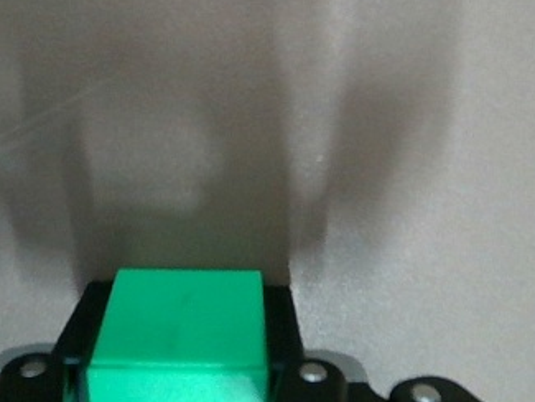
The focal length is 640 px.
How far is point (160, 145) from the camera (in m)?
0.144
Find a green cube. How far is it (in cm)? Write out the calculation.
Position in the image: (178, 381)
Endpoints: (86, 382), (269, 382)
Size in the image = 269 − 86 = 183 px
Physical size ≈ 3.4 cm
Depth = focal length × physical size / size in the image = 640 × 3.4 / 183 = 11.9 cm
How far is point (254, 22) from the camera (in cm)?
13.6
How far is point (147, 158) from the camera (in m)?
0.145
